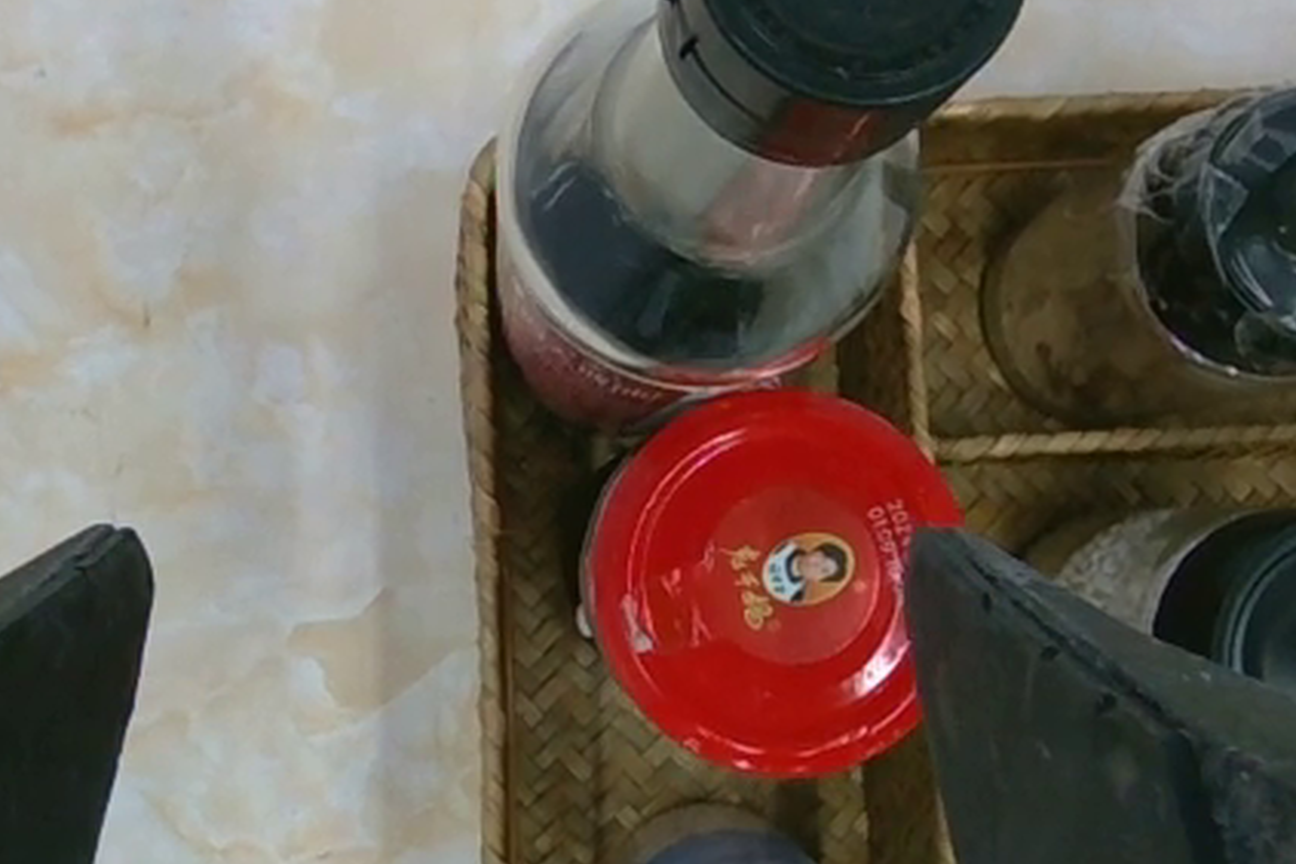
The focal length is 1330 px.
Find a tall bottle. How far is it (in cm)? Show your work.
Location: (1227, 271)
Edges: (1214, 111), (1295, 378)
Apparent size = sqrt((1295 - 1214)^2 + (378 - 111)^2) = 279 px
Physical size: about 5.7 cm
Distance = focal length * physical size / apparent size = 1330 * 5.7 / 279 = 27.2 cm
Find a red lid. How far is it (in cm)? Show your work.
Location: (773, 494)
Edges: (725, 764), (803, 392)
Apparent size = sqrt((803 - 725)^2 + (764 - 392)^2) = 380 px
Physical size: about 6.4 cm
Distance = focal length * physical size / apparent size = 1330 * 6.4 / 380 = 22.4 cm
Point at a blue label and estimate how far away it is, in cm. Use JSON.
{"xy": [721, 859], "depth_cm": 28.8}
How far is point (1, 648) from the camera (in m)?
0.107
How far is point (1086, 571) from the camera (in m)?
0.321
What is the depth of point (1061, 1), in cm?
38.3
